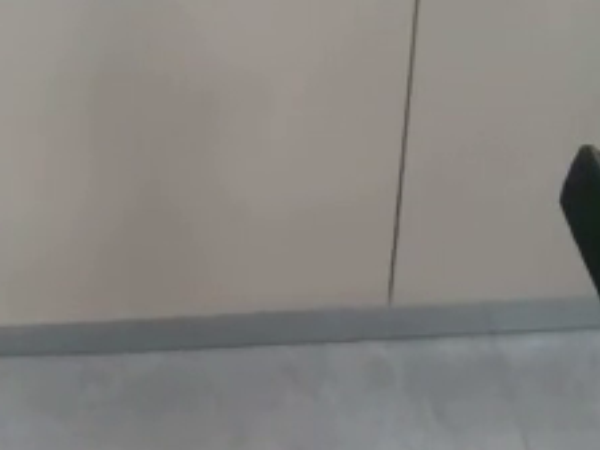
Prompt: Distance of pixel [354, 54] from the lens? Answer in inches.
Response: 25

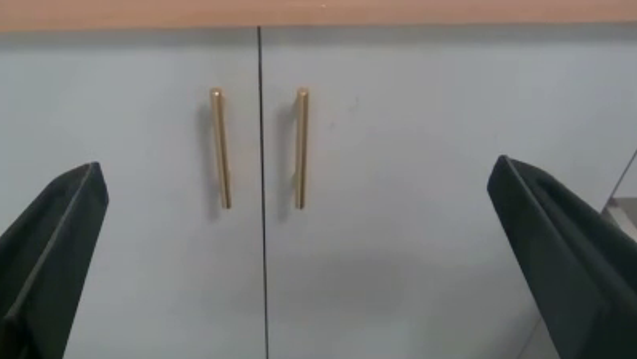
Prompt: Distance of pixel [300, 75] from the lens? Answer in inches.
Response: 18

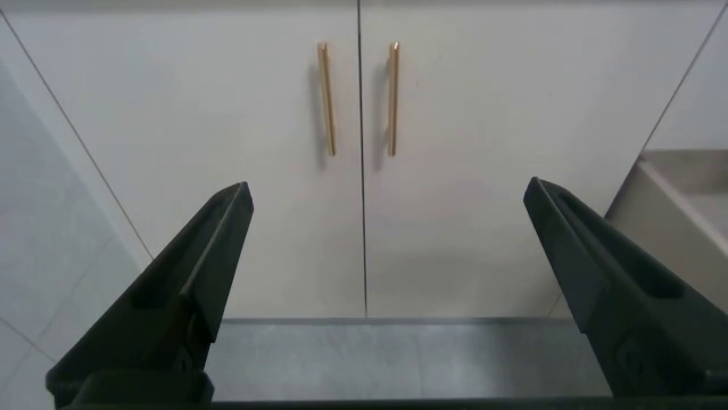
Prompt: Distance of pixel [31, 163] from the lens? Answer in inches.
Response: 18

